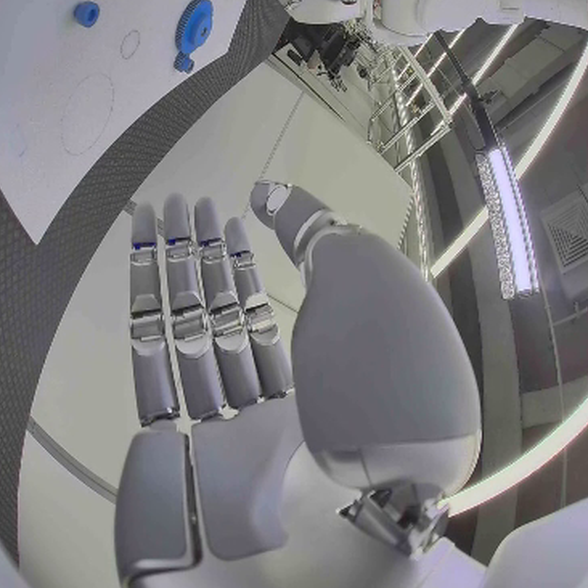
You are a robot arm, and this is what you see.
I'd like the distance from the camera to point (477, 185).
Approximately 1812 millimetres.
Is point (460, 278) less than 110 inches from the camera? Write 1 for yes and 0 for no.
1
